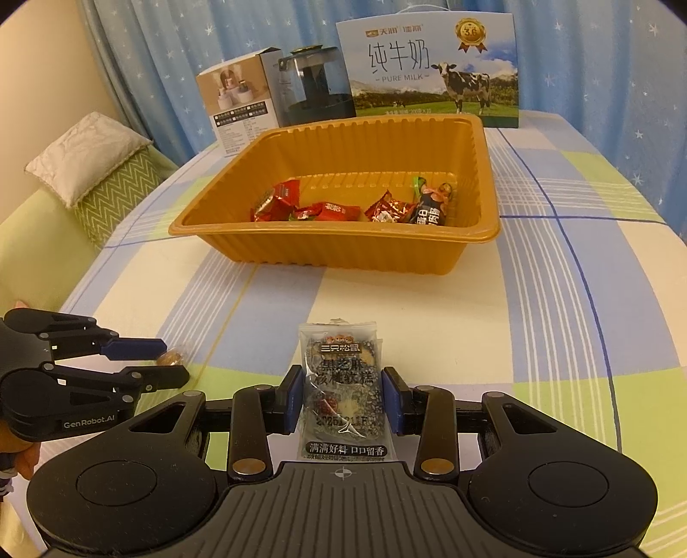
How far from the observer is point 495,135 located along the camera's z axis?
16.15 inches

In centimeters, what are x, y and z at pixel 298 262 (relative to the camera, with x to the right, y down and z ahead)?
(-3.8, -2.9, 28.0)

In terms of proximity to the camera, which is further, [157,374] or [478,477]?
[157,374]

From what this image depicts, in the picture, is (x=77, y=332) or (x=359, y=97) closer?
(x=77, y=332)

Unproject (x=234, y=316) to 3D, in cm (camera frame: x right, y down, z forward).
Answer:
(-9.0, 1.7, 26.0)

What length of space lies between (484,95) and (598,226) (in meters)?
0.29

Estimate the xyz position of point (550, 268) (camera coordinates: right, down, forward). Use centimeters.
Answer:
(16.9, -2.3, 22.1)

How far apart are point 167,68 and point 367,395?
136.3 cm

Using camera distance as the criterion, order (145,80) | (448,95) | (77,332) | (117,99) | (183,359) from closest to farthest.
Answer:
1. (77,332)
2. (183,359)
3. (448,95)
4. (145,80)
5. (117,99)

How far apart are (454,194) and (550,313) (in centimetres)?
16.2

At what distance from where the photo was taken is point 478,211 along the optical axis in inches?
7.61

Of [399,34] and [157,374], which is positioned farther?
[399,34]

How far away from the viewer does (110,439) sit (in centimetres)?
5.5

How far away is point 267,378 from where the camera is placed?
212 millimetres

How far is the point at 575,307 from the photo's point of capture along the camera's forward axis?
19.1 cm

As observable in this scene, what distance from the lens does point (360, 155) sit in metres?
0.35

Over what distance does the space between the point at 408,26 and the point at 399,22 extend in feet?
0.05

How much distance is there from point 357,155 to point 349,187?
45 millimetres

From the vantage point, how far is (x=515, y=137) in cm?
39.7

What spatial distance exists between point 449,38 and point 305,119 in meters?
0.27

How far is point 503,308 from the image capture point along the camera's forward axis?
20.9cm

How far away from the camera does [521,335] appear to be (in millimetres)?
190

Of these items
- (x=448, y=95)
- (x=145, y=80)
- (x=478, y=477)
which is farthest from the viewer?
(x=145, y=80)
